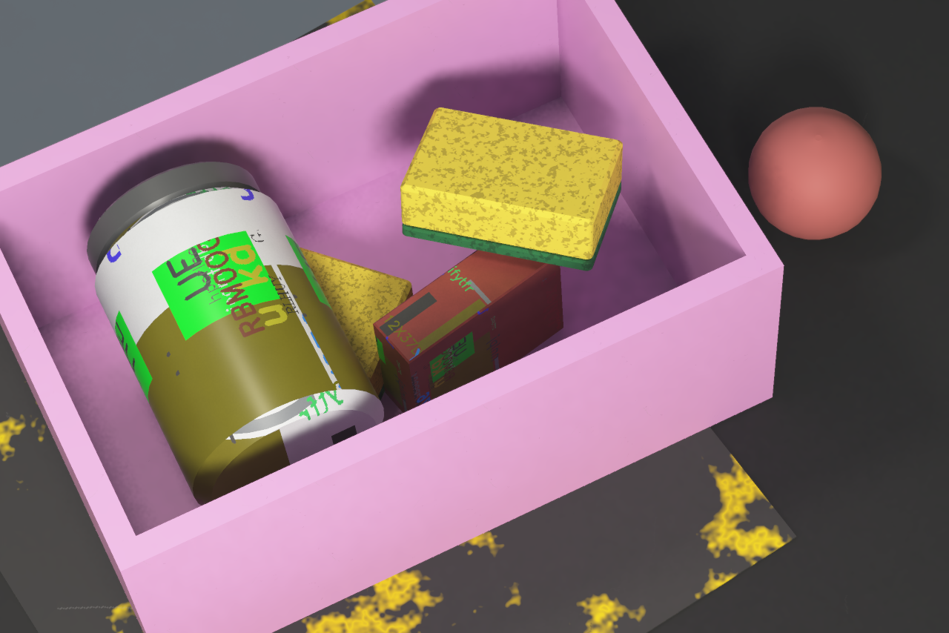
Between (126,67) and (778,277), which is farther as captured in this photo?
(126,67)

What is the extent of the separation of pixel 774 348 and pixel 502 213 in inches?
5.30

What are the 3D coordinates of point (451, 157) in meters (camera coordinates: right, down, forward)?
(-0.010, -0.070, 1.201)

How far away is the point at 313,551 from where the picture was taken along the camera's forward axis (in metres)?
1.157

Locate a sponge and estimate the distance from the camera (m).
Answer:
(511, 188), 1.187 m

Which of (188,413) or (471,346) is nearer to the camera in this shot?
(188,413)

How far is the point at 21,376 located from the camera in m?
1.273

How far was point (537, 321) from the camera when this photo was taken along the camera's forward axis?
1241 millimetres

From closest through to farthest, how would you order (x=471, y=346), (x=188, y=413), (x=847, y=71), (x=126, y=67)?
1. (x=188, y=413)
2. (x=471, y=346)
3. (x=847, y=71)
4. (x=126, y=67)

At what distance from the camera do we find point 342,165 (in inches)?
50.71

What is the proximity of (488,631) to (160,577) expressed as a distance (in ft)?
0.534

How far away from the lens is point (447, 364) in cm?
121.2

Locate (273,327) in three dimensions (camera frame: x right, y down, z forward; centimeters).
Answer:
(-8.3, 0.4, 114.1)

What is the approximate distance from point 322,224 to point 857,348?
0.258 meters

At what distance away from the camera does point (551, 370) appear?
112.4 cm

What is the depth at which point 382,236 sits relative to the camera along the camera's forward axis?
4.249ft

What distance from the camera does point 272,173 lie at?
126.6 cm

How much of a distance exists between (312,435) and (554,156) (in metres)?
0.167

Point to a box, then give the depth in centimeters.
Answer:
(467, 325), 119.7 centimeters
